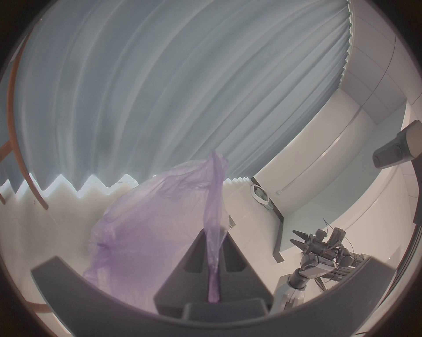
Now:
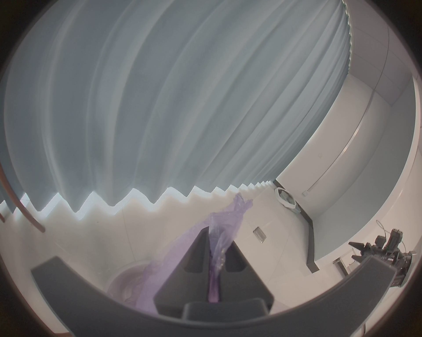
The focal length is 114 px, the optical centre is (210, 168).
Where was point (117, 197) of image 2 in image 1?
[114, 180]
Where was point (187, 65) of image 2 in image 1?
[177, 87]
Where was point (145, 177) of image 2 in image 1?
[139, 165]
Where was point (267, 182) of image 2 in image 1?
[244, 178]
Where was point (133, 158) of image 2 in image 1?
[131, 150]
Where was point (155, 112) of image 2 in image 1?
[151, 118]
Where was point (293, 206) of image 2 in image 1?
[266, 202]
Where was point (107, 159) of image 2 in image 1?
[113, 150]
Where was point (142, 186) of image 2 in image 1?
[135, 172]
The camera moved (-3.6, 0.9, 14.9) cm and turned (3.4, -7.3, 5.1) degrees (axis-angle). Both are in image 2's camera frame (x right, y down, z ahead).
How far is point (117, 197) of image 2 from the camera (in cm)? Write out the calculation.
Same point in image 1: (114, 180)
Lens distortion: too large to triangulate
Depth ≈ 40.8 cm
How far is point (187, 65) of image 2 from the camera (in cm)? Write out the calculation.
Same point in image 1: (177, 87)
Lens distortion: too large to triangulate
Depth ≈ 23.8 cm
